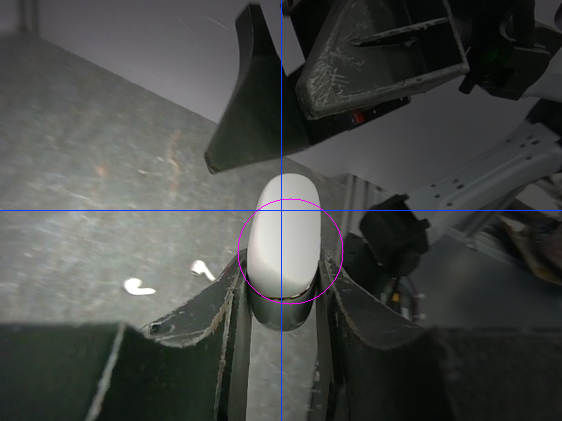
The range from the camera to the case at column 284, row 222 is 4 inches.
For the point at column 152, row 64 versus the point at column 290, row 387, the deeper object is the point at column 152, row 64.
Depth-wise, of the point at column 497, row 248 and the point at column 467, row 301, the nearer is the point at column 467, row 301.
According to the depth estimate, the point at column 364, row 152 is 30 inches from the camera.
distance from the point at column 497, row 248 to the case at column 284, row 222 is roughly 33 inches
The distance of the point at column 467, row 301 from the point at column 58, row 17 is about 37 inches.
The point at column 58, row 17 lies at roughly 29 inches from the camera.
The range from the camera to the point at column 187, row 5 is 26 inches.
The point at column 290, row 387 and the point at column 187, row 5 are 26 inches apart.
